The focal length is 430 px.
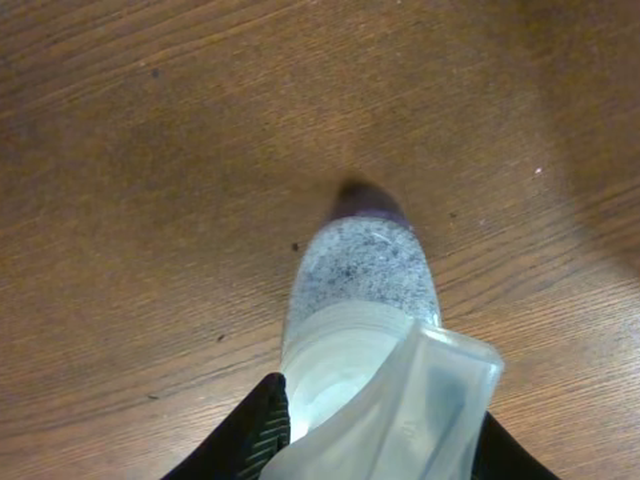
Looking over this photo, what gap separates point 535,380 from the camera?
22.4 cm

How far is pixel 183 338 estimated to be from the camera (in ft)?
0.819

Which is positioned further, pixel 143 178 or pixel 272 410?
pixel 143 178

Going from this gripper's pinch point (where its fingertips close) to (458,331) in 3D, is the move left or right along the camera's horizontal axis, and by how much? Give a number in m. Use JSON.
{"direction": "right", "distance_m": 0.065}

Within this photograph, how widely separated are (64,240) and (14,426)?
12.6 centimetres

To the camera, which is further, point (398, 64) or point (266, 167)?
point (266, 167)

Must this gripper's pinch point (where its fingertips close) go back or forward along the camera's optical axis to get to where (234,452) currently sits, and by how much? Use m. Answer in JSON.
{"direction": "back", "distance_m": 0.031}

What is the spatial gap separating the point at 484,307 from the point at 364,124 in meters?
0.112

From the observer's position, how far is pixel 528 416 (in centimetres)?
22.9

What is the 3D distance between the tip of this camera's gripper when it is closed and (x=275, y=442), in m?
0.021

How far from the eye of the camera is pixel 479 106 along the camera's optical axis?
200 millimetres

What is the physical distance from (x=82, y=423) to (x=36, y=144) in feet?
0.536

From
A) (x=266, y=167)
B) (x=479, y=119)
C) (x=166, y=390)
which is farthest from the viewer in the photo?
(x=166, y=390)

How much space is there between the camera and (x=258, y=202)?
0.227 meters

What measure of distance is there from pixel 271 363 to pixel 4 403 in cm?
16.8

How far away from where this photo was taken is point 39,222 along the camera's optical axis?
24.8 cm

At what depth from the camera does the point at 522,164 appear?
0.202m

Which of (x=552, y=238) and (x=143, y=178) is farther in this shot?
(x=143, y=178)

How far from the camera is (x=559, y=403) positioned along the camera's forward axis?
0.738 ft

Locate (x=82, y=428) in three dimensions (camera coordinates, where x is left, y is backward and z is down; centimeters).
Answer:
(14.2, -27.3, 11.4)

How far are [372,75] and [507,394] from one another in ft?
0.599

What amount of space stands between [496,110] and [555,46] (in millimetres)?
38

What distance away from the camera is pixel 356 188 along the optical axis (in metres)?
0.217

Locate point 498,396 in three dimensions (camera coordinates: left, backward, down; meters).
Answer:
(-0.098, -0.229, 0.087)

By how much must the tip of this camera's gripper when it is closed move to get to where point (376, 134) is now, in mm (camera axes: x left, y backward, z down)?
(-20, -115, -86)

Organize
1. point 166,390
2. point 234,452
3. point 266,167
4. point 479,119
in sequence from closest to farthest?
point 234,452, point 479,119, point 266,167, point 166,390

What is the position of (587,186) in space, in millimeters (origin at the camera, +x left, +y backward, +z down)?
(-131, -200, -27)
